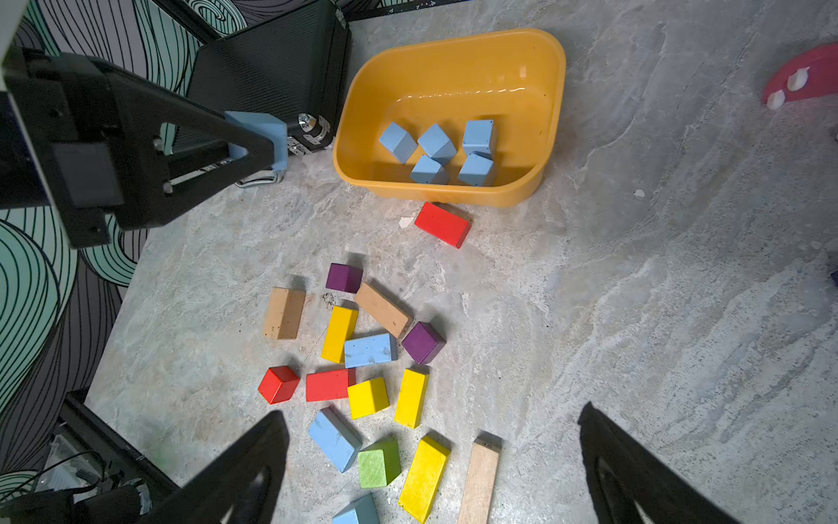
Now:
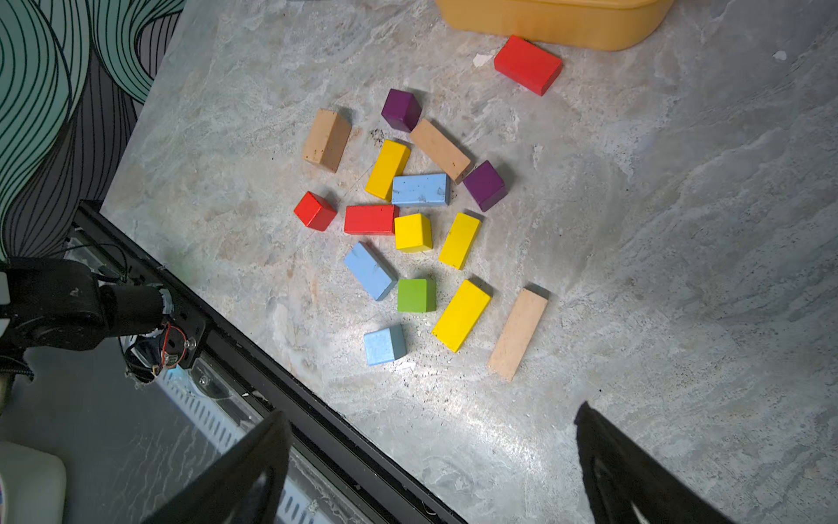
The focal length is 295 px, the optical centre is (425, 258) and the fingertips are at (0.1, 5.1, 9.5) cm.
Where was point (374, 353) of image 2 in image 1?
out of view
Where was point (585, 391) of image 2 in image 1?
out of view
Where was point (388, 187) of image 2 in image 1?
[341, 352]
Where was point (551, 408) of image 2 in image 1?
out of view
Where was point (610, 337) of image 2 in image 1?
[567, 482]
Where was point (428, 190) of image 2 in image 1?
[375, 351]
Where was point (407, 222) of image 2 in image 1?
[358, 390]
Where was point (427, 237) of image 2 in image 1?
[379, 401]
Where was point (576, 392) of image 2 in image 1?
out of view
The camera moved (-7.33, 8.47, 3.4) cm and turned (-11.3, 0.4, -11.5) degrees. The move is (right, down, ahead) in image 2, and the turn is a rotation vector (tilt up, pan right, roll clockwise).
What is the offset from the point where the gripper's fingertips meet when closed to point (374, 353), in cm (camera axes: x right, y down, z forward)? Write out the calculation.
Same point in image 1: out of view, so can't triangulate
Depth by eye: about 29.1 cm
Right of the camera: about -5.1 cm
Down from the camera: about 8.8 cm
Offset = (right, down, depth) - fingertips = (-5.1, 8.8, 29.1) - (0.1, 5.1, 9.5) = (-5.2, 3.7, 19.6) cm
If I closed now, would that point be between the fingertips? no
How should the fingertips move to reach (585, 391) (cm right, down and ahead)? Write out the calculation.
Same point in image 1: out of view, so can't triangulate
Depth by eye: about 25.7 cm
Right of the camera: about 13.9 cm
Down from the camera: about 10.8 cm
Offset = (right, down, depth) - fingertips = (13.9, 10.8, 25.7) - (0.1, 5.1, 9.5) = (13.8, 5.7, 16.2) cm
If I closed now, would that point be between the fingertips? no
